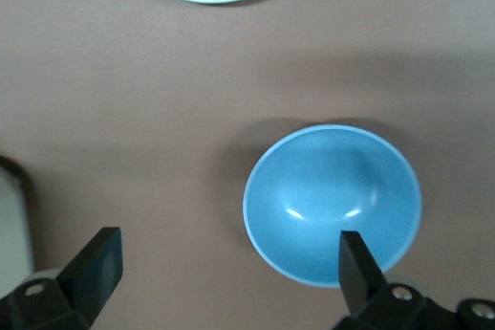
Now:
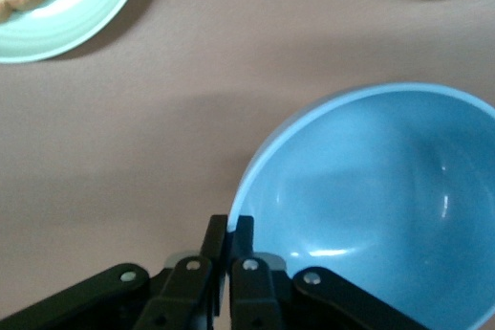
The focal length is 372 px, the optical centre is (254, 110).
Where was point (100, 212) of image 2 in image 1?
[242, 140]
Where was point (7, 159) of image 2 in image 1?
[171, 85]
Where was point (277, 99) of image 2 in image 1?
[409, 59]
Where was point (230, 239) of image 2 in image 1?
on the gripper
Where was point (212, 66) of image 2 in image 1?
[358, 25]
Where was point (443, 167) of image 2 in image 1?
out of view
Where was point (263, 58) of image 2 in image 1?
[402, 23]
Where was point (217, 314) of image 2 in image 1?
on the gripper
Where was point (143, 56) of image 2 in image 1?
[301, 10]
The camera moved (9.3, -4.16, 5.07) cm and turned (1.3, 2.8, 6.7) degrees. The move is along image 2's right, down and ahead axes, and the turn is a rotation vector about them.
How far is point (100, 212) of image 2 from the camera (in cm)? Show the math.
Same point in image 1: (242, 140)
Lens distortion: small
With the camera's turn undone = (242, 140) rotated by (-1.3, -2.8, -6.7) degrees = (228, 151)
Parallax in x = 228 - 100 = 128 px
Pixels from centre = 228 - 254 = -26 px
Depth = (focal length × move right - pixels from centre × move ahead) / parallax = (372 × 9.3 - (-26) × 5.07) / 128 = (3459.6 - (-131.82)) / 128 = 3591.42 / 128 = 28.1 cm
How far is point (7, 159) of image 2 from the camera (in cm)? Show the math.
Same point in image 1: (171, 85)
Lens distortion: small
With the camera's turn undone = (171, 85) rotated by (-1.3, -2.8, -6.7) degrees = (150, 104)
Parallax in x = 150 - 7 = 143 px
Pixels from centre = 150 - 254 = -104 px
Depth = (focal length × move right - pixels from centre × move ahead) / parallax = (372 × 9.3 - (-104) × 5.07) / 143 = (3459.6 - (-527.28)) / 143 = 3986.88 / 143 = 27.9 cm
